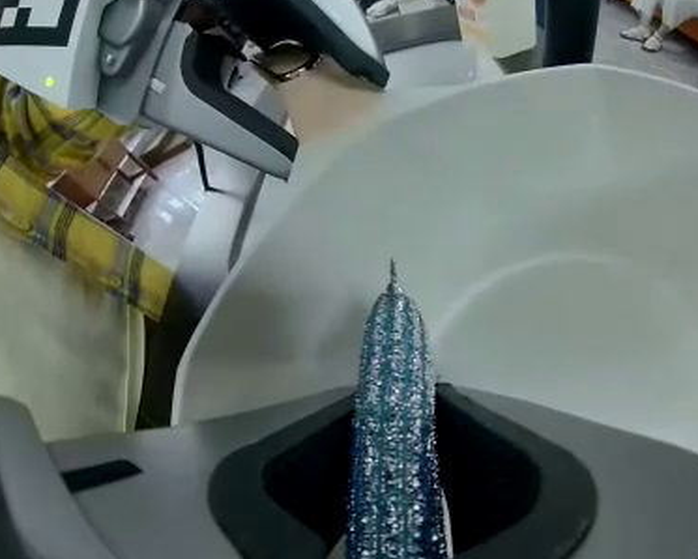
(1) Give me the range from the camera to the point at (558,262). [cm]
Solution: Roughly 13.2cm.
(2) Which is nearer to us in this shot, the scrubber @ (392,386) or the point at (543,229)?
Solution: The scrubber @ (392,386).
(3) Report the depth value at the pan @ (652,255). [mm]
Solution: Roughly 101mm.
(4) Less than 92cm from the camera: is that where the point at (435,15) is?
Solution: Yes.
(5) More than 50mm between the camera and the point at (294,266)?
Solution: Yes.
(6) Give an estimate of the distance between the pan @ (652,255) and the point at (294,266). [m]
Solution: Roughly 0.188m.
